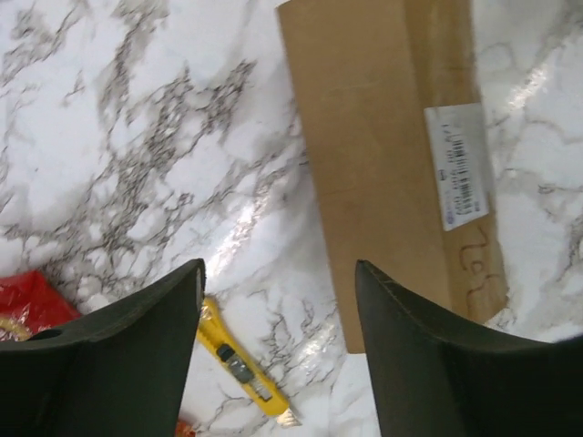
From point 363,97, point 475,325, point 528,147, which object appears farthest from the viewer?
point 528,147

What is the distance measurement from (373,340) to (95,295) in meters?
0.30

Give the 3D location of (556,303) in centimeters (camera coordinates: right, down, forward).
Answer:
(22.8, 7.0, 30.7)

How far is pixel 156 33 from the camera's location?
11.49 inches

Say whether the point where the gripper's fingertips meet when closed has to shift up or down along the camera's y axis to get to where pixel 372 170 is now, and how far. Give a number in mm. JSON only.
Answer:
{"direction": "up", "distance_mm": 51}

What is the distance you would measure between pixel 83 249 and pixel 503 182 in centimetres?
37.0

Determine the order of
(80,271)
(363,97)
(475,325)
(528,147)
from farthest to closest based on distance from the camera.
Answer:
(80,271) > (528,147) > (363,97) > (475,325)

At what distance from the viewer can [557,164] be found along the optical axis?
29.1 cm

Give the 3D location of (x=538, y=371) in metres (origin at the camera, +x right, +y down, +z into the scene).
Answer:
(0.030, 0.018, 0.043)

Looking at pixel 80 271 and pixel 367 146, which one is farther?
pixel 80 271

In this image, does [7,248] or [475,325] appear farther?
[7,248]

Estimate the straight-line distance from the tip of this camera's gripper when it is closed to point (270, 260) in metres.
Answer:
0.17

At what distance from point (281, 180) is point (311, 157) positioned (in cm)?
8.2

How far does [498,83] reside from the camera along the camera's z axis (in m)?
0.28

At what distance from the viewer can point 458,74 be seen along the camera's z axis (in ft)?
0.75

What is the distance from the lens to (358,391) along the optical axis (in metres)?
0.33

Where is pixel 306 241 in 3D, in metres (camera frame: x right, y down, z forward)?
(0.011, 0.016, 0.309)

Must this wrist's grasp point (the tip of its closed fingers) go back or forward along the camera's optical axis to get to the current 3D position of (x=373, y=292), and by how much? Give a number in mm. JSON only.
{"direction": "back", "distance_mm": 32}

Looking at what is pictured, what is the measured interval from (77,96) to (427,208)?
0.30 metres

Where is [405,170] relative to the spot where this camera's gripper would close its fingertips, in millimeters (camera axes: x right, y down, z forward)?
(73, -50, 64)

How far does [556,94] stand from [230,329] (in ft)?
1.10

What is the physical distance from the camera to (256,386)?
32.0 centimetres

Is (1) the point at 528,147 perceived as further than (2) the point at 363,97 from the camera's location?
Yes

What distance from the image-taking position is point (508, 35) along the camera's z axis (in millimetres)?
280

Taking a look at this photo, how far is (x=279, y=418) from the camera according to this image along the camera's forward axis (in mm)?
333

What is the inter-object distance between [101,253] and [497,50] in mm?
377

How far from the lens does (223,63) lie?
29.3 cm
